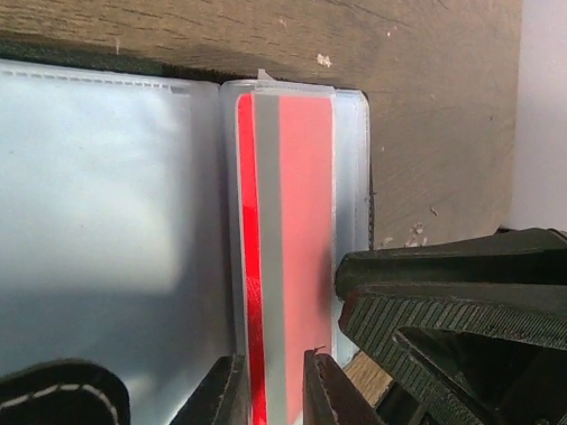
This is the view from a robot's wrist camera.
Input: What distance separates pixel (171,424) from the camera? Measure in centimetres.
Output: I'd estimate 6.3 centimetres.
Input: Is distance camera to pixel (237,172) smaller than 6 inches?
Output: yes
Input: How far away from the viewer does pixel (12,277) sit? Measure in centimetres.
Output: About 6.2 centimetres from the camera.
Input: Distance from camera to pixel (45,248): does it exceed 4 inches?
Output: no
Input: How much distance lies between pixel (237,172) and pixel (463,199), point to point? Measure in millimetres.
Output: Around 281 millimetres, point to point.
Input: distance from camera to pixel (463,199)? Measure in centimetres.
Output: 33.3 centimetres or so.
